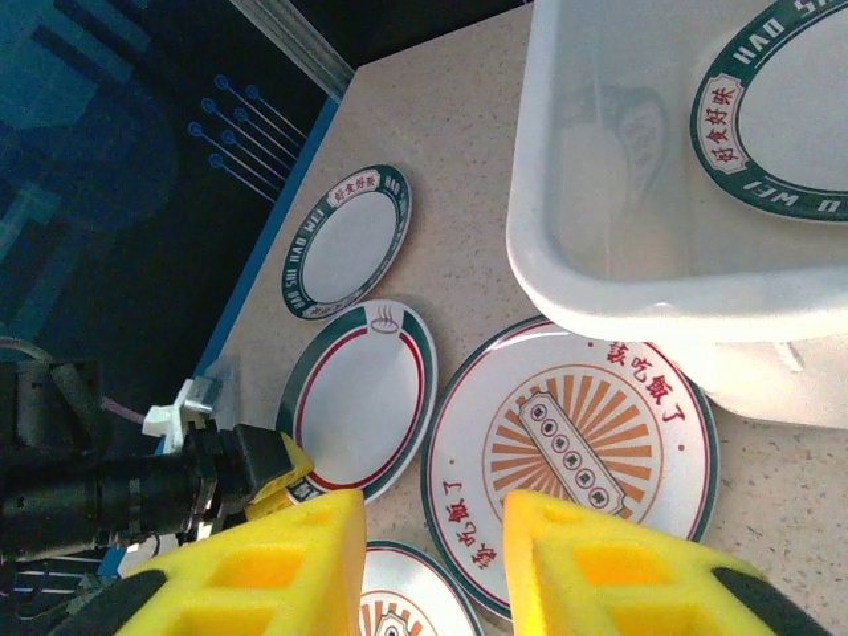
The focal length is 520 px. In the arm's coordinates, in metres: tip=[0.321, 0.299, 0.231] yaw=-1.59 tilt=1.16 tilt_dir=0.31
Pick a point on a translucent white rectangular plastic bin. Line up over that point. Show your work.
Translucent white rectangular plastic bin: pixel (775, 337)
Going straight down, the gripper lands at: (707, 604)
Error right in the image ≈ 0.061 m
Error up in the image ≈ 0.038 m
Image right, in the arm's axes = (cos(yaw), sin(yaw)) = (cos(-1.59), sin(-1.59)) = (-0.019, -1.000)
Image up, in the arm's axes = (-sin(yaw), cos(yaw)) = (1.000, -0.019)
Move = error right × image right + error up × image up = 0.061 × (-0.019, -1.000) + 0.038 × (1.000, -0.019) = (0.037, -0.062) m
Target = tip + move = (0.321, 0.299) + (0.037, -0.062) = (0.358, 0.237) m
Distance to move = √(0.037² + (-0.062)²) = 0.072 m
Lined up to begin with (within 0.02 m)? 0.072 ≥ 0.02, so no
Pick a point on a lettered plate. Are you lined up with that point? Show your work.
Lettered plate: pixel (554, 411)
Going straight down, the gripper lands at: (707, 604)
Error right in the image ≈ -0.059 m
Error up in the image ≈ 0.110 m
Image right, in the arm's axes = (cos(yaw), sin(yaw)) = (cos(-1.59), sin(-1.59)) = (-0.019, -1.000)
Image up, in the arm's axes = (-sin(yaw), cos(yaw)) = (1.000, -0.019)
Move = error right × image right + error up × image up = -0.059 × (-0.019, -1.000) + 0.110 × (1.000, -0.019) = (0.111, 0.057) m
Target = tip + move = (0.321, 0.299) + (0.111, 0.057) = (0.432, 0.356) m
Distance to move = √(0.111² + 0.057²) = 0.125 m
Lined up (within 0.02 m)? 0.125 ≥ 0.02, so no
